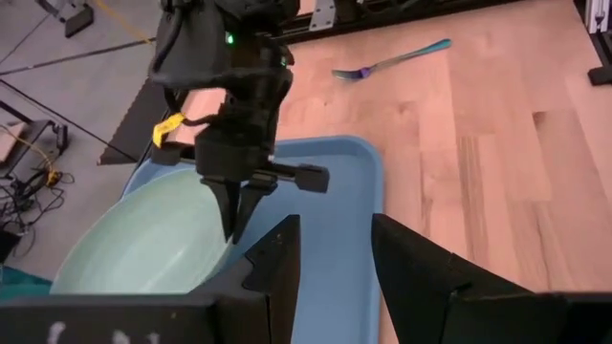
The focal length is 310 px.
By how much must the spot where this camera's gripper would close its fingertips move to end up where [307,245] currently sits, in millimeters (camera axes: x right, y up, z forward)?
(-11, -74, 299)

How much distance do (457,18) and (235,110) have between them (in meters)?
0.472

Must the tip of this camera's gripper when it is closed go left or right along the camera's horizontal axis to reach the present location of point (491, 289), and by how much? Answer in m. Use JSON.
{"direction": "right", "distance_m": 0.024}

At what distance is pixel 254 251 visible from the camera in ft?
0.246

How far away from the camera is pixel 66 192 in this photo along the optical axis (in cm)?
214.8

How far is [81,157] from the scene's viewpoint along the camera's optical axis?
7.612 feet

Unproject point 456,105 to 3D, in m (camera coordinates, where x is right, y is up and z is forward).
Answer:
(0.216, 0.101, 0.449)

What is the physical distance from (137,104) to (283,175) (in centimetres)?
248.5

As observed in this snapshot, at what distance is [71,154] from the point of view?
240.0 centimetres

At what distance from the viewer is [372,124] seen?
0.481 meters

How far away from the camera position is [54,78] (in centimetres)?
322.3

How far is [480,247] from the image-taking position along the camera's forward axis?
34.2 centimetres

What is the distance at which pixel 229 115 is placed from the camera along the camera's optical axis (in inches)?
11.12

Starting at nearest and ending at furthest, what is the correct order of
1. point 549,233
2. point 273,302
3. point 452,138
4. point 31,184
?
point 273,302, point 549,233, point 452,138, point 31,184

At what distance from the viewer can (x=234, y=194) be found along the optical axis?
0.321 meters

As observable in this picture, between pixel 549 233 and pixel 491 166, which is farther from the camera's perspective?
pixel 491 166

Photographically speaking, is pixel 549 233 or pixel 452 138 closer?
pixel 549 233

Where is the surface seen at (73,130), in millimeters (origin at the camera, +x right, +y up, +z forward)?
(-1987, 374, 2590)

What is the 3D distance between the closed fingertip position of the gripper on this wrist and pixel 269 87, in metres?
0.211

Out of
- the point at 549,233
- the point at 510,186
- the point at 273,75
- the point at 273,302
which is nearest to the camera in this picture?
the point at 273,302

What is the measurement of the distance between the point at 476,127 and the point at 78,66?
3948mm

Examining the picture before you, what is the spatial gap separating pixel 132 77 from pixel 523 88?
2.956m

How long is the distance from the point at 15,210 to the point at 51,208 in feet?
1.142

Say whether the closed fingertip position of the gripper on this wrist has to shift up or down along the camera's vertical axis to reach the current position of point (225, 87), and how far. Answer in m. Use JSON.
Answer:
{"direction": "up", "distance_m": 0.091}

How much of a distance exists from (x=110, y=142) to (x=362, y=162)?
233.8 cm

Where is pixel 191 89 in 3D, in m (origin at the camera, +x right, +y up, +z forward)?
(-0.088, 0.064, 0.232)

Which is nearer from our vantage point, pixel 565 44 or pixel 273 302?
pixel 273 302
